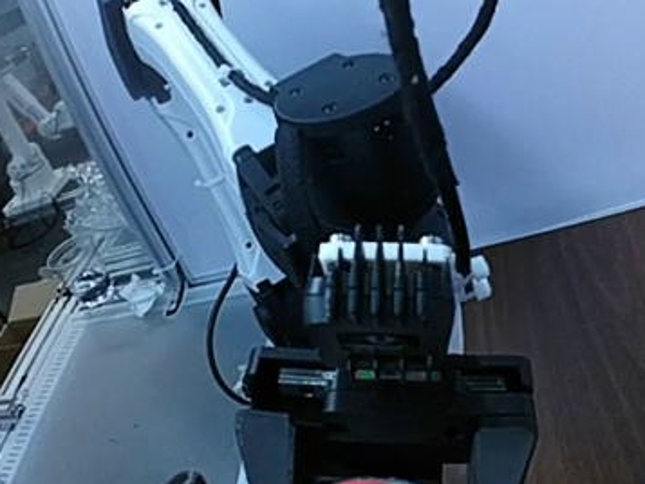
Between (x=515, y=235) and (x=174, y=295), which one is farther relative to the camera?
(x=174, y=295)

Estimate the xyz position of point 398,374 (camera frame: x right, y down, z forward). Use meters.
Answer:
(0.024, 0.043, 0.195)

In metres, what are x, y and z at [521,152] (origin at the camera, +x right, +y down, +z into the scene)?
(0.238, -0.106, 0.703)

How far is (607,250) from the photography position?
640mm

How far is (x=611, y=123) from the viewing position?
0.67m

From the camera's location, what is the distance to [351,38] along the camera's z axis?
64.5cm

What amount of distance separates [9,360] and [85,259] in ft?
2.35

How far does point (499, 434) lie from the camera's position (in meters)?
0.18

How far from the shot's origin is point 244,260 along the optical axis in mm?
551

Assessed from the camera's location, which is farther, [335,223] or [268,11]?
[268,11]

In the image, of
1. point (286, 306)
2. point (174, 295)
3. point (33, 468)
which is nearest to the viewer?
point (286, 306)

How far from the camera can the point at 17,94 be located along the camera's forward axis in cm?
122.9

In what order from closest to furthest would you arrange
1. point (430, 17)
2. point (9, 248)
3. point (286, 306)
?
1. point (286, 306)
2. point (430, 17)
3. point (9, 248)

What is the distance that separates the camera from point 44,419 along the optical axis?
748 mm

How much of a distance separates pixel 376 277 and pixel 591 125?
623 mm

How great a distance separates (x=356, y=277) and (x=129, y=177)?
69.5 centimetres

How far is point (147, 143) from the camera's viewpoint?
76.2cm

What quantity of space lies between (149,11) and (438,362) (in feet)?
1.08

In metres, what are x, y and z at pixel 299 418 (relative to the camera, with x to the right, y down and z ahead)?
(-0.009, 0.059, 0.201)

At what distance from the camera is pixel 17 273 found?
288.8cm

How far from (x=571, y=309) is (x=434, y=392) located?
1.485ft

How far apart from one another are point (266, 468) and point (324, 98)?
13.6 cm
